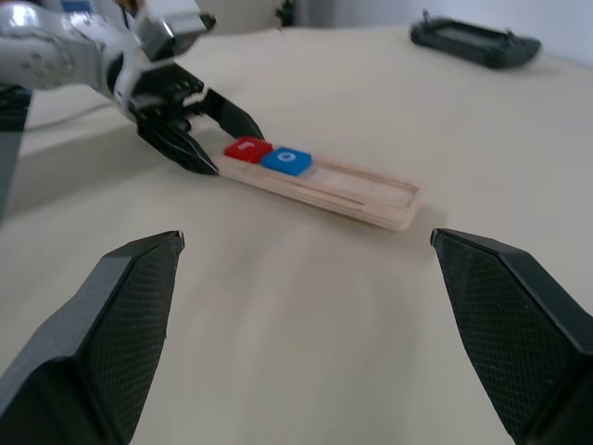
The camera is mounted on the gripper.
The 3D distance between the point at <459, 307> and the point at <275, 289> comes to 5in.
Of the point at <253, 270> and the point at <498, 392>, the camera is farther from the point at <253, 270>.
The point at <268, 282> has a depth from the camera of 8in.
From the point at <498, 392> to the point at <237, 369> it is 5in.
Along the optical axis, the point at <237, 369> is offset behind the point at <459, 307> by 3in.
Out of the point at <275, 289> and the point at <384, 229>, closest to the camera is the point at <275, 289>.
